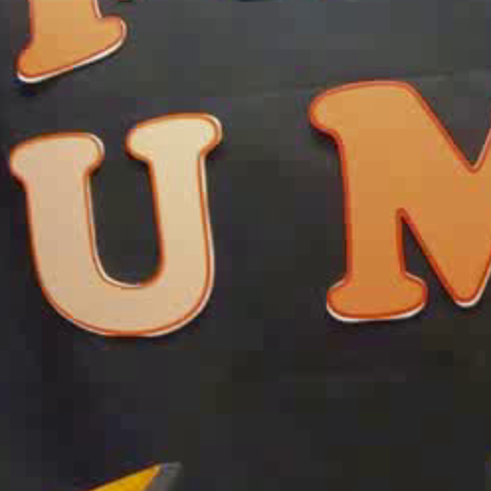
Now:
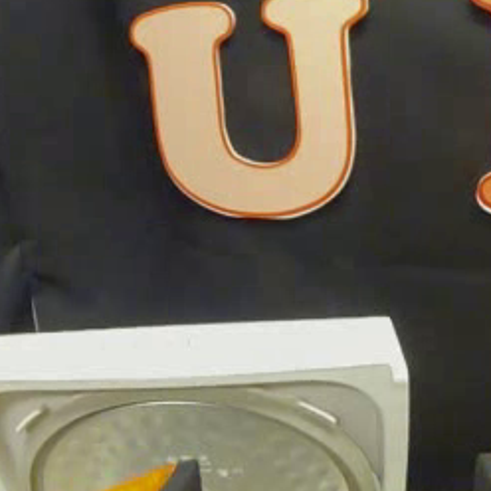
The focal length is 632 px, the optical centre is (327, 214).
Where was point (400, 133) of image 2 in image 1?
[254, 252]
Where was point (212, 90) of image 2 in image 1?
[84, 216]
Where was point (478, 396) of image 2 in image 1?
[343, 490]
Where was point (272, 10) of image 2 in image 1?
[135, 141]
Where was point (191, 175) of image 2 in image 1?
[66, 296]
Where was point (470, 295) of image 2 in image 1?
[327, 396]
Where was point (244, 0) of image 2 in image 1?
[111, 131]
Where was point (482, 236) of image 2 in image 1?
[334, 341]
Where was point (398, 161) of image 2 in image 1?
[253, 278]
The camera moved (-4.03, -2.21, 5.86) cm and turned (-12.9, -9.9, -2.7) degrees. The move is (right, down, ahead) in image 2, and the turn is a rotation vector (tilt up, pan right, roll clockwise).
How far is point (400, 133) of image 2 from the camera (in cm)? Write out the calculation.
In image 1: (254, 252)
Lens distortion: too large to triangulate
Depth: about 71.5 cm
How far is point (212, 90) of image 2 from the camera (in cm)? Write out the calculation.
In image 1: (84, 216)
Lens distortion: too large to triangulate
Depth: about 81.1 cm
